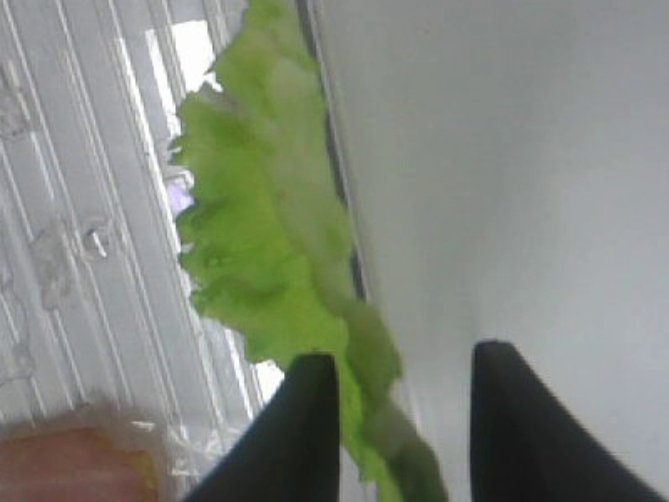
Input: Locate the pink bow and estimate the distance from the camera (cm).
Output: Not in view
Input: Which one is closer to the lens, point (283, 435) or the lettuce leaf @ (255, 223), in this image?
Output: Point (283, 435)
